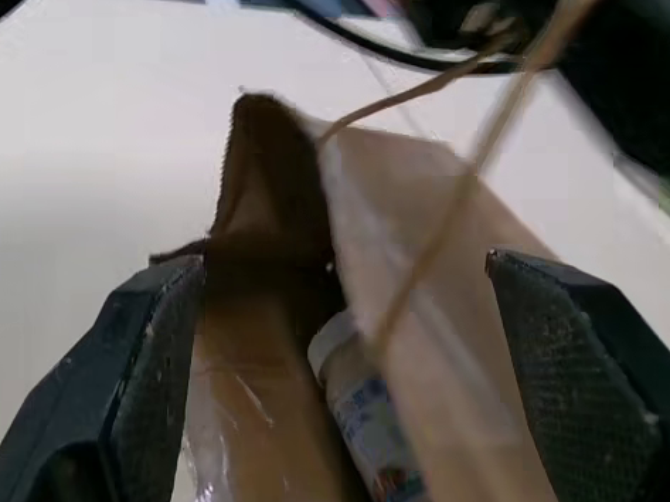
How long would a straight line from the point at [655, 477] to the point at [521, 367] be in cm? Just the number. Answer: 3.1
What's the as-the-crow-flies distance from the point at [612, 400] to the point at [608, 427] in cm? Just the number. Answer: 0.4
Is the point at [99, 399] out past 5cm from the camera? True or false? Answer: true
